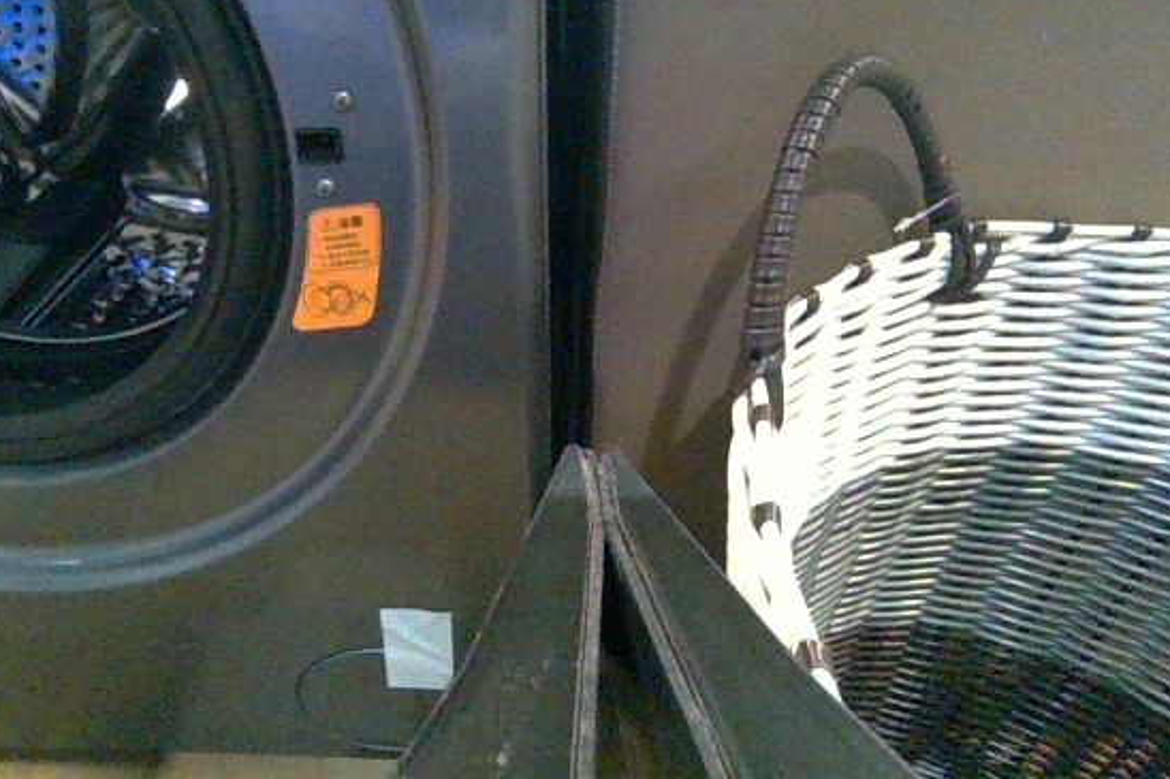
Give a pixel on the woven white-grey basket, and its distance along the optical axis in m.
(1010,462), 0.39 metres
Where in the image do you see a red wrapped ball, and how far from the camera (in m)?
I don't see the red wrapped ball anywhere in the frame.
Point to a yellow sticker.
(340,269)
